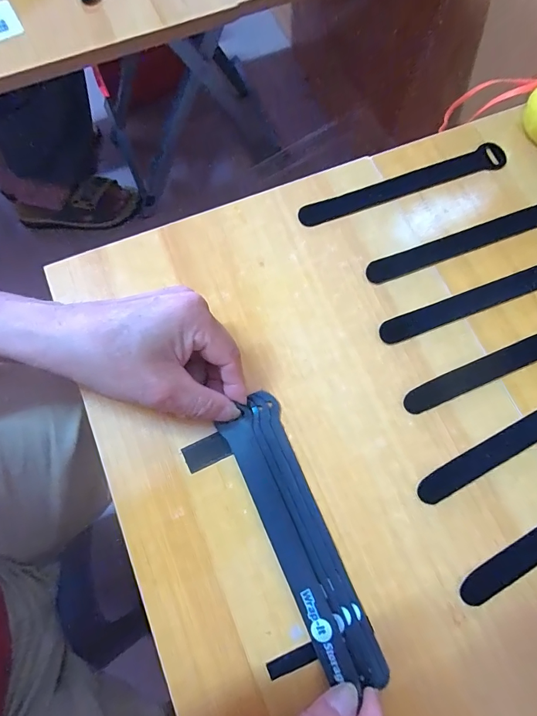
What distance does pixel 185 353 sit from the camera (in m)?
0.240

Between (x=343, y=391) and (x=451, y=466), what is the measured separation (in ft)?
0.305

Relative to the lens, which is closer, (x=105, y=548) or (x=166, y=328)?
(x=166, y=328)

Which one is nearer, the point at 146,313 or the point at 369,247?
the point at 146,313

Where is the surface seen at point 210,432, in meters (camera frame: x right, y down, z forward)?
(-0.043, 0.055, 0.284)

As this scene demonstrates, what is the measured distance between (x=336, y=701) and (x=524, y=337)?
0.924 feet

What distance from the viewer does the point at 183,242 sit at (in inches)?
12.91

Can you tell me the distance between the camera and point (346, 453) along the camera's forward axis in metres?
0.283

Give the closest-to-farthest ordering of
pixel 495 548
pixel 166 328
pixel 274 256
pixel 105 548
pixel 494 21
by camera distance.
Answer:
pixel 166 328, pixel 495 548, pixel 274 256, pixel 105 548, pixel 494 21

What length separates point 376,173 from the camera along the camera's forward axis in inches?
13.62

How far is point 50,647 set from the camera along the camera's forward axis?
1.203ft

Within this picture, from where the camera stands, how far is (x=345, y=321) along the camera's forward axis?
1.023 feet

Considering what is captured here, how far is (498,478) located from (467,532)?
0.045 m

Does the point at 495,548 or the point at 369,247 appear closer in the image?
the point at 495,548

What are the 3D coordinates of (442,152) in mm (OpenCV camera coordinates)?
(158, -187, 353)

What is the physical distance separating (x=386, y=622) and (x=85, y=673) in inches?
11.93

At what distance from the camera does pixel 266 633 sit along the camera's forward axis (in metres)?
0.252

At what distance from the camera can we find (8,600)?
355mm

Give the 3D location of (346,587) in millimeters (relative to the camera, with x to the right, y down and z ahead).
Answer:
(52, 154, 260)

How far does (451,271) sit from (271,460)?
21.0 cm

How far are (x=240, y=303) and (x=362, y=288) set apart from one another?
102mm

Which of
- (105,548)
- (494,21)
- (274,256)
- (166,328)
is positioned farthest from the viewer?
(494,21)

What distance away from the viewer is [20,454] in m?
0.336
